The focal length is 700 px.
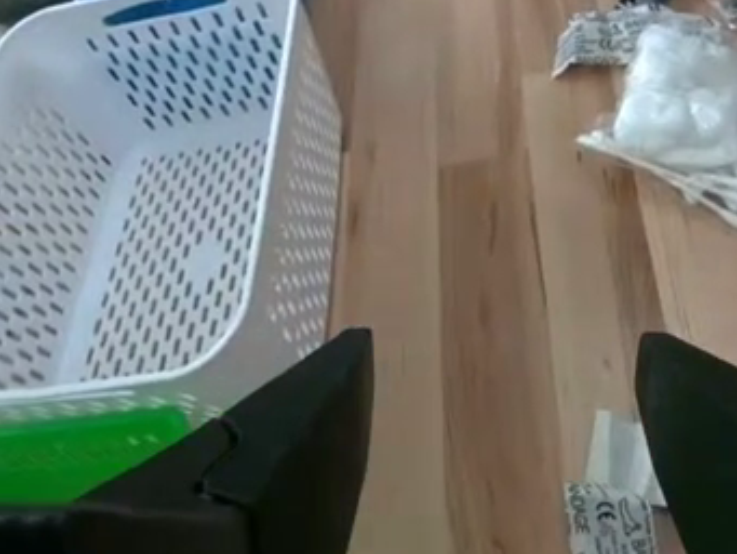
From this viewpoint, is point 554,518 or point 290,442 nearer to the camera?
point 290,442

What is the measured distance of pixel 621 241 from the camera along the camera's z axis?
284 millimetres

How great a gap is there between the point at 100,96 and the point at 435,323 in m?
0.219

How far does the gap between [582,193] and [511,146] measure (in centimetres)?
4.5

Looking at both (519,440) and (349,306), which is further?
(349,306)

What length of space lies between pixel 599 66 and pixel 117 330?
0.870 feet

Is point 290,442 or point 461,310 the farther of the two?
point 461,310

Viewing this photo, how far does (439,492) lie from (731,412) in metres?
0.195

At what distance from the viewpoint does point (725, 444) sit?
0.077 metres

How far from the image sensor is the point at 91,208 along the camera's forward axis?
37.6 centimetres

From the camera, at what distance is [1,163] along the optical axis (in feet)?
1.081

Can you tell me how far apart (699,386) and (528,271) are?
0.696 feet

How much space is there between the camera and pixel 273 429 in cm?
7.4

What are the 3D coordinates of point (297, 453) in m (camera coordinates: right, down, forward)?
(-0.007, 0.017, 0.070)

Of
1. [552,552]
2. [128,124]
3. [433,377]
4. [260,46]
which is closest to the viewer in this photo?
[552,552]

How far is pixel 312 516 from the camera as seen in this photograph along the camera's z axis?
75mm

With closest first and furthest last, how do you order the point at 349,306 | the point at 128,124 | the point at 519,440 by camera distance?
the point at 519,440
the point at 349,306
the point at 128,124

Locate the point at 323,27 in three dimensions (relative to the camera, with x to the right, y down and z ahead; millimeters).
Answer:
(-26, -149, 417)

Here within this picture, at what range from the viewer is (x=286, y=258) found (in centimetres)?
25.7

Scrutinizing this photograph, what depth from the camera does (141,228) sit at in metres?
0.371

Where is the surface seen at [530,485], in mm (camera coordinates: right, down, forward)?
(59, 75, 249)

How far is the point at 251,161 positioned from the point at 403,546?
0.691 ft

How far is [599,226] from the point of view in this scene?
29.1 centimetres
